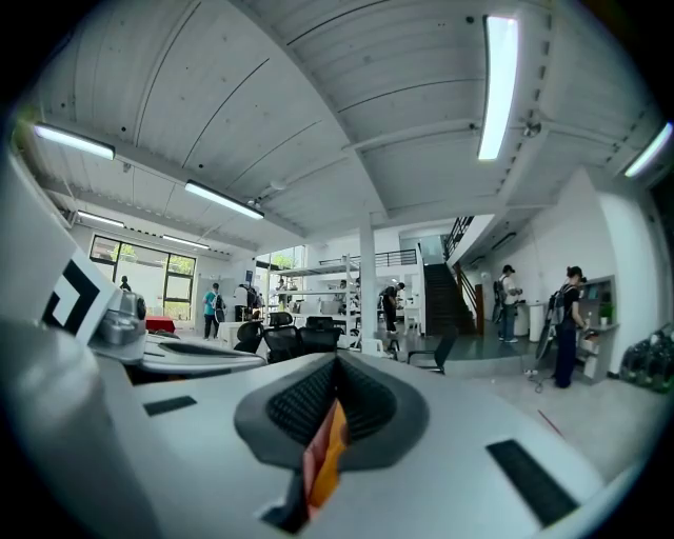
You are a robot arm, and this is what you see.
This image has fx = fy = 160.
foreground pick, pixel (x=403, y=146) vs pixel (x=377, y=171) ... Pixel (x=403, y=146).
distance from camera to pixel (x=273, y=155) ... 5.4 feet.
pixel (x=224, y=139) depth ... 4.2 feet.
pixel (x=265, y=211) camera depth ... 9.5 feet.
